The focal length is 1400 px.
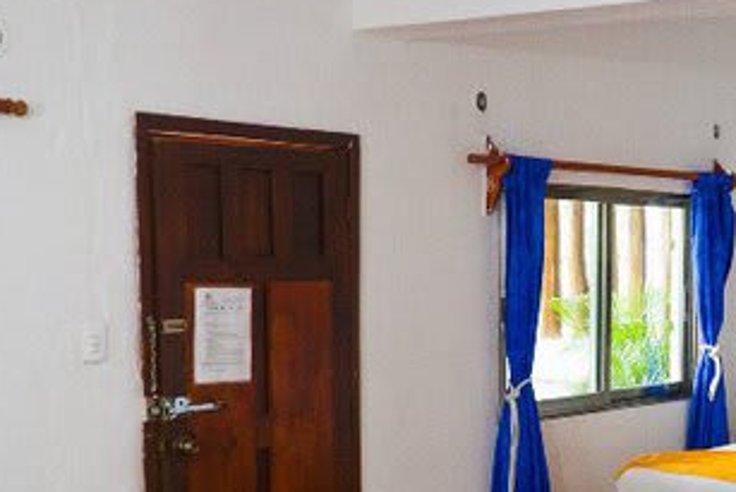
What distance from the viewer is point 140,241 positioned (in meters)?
4.25

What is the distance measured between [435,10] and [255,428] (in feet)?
4.85

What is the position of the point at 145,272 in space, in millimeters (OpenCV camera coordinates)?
(-649, 82, 4253)

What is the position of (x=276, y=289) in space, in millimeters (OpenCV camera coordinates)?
(-290, 142, 4610)

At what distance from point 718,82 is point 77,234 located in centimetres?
360

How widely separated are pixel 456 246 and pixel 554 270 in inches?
34.0

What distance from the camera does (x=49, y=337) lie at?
13.3 feet

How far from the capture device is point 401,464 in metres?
5.05

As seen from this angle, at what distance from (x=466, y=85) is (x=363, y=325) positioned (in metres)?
1.04

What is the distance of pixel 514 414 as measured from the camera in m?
5.40

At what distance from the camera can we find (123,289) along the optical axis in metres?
4.21

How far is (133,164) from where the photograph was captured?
4.24 m

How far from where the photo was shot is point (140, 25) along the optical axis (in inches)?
169

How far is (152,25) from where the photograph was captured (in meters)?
4.32

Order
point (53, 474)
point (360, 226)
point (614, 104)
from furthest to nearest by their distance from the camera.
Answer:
1. point (614, 104)
2. point (360, 226)
3. point (53, 474)

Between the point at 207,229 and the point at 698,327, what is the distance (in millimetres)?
2961

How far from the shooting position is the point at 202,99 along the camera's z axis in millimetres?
4431

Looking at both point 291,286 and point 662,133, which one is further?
point 662,133

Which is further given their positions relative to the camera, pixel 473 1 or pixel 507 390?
pixel 507 390

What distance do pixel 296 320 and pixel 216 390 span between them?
15.2 inches

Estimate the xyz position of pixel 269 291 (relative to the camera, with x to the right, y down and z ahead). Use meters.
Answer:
(-0.31, 0.15, 4.59)

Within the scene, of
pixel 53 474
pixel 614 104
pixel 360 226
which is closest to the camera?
pixel 53 474
